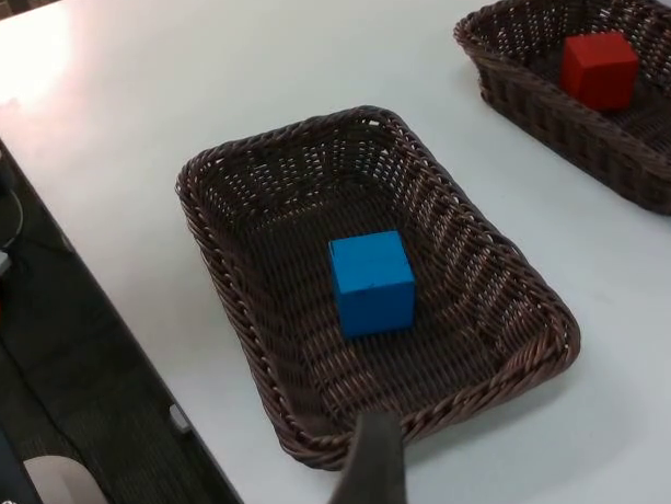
[request] Work out how far the blue cube @ 372,282 is from the camera's viewpoint. Report lengths in mm.
[reply] roughly 441 millimeters
[request] what is distance of pixel 150,10 to the camera
Report lengths in mm.
[reply] roughly 845 millimeters
[request] Length of the straight line joining pixel 148,388 and the blue cube @ 372,282 (mm)?
[reply] roughly 1054 millimeters
[request] Q: distance between pixel 363,41 and pixel 518,251 (mm)?
[reply] roughly 409 millimeters
[request] What's farther from the viewpoint: pixel 430,384 or pixel 148,388?
[reply] pixel 148,388
